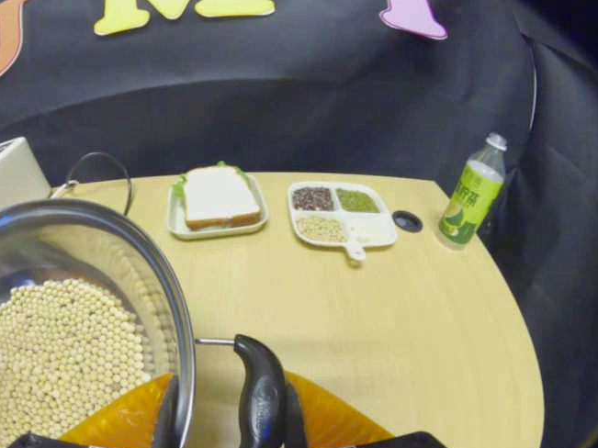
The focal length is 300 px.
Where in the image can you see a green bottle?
[472,194]

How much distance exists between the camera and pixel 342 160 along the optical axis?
2.282 feet

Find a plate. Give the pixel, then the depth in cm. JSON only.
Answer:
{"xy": [222, 232], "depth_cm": 40.4}

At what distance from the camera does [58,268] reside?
17.7 cm

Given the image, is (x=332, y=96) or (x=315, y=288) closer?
(x=315, y=288)

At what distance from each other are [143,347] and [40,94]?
2.115 feet

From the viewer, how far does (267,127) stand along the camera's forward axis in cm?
60.4

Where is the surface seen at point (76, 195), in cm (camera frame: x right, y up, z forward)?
(-42.4, 8.1, 45.7)

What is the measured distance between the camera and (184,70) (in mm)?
482

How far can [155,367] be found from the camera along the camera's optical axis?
14.5cm

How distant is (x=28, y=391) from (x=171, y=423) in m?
0.151

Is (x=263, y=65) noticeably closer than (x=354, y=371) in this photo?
No

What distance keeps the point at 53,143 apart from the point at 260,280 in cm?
58.8

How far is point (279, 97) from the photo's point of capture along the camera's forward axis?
1.856 feet

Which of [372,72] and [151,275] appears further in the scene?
[372,72]

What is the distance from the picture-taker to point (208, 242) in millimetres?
402

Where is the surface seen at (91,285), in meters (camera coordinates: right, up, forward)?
(-0.158, -0.051, 0.181)

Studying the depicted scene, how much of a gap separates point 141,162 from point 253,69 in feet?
1.113

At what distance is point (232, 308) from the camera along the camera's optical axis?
323mm
